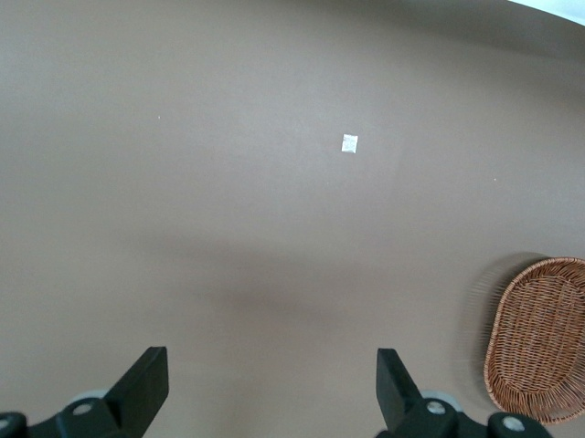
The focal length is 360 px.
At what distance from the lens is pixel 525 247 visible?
0.62m

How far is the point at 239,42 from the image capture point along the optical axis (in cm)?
55.5

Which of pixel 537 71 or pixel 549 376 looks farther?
pixel 549 376

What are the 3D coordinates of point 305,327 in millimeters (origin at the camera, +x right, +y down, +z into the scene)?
(19, 182, 624)

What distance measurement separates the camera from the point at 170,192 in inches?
22.99

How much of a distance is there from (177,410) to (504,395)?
0.59m

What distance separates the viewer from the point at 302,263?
0.61 metres

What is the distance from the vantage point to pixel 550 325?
2.093 ft

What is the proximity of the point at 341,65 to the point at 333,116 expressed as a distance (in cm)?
8.0

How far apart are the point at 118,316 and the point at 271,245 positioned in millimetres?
292

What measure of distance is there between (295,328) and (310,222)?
190mm

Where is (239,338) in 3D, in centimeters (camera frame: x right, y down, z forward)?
(-9.7, 20.3, 62.2)

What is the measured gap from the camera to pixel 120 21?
54.5cm

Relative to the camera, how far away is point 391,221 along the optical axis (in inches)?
23.79

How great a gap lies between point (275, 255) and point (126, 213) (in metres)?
0.26

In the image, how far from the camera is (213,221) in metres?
0.59

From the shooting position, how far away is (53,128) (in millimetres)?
563

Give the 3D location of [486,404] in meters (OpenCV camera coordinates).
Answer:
(0.362, 0.342, 0.665)

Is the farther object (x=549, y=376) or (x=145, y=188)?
(x=549, y=376)

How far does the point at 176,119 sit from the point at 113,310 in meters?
0.34
